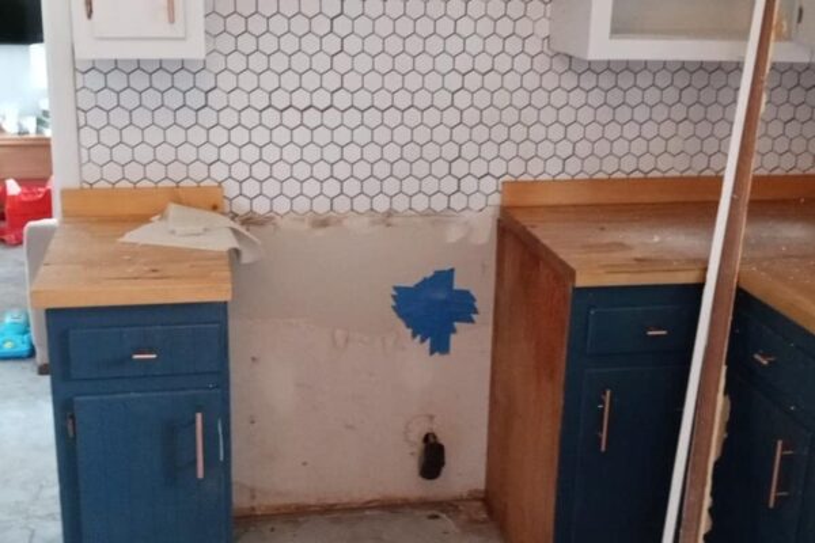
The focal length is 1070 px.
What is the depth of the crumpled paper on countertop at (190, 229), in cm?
242.3
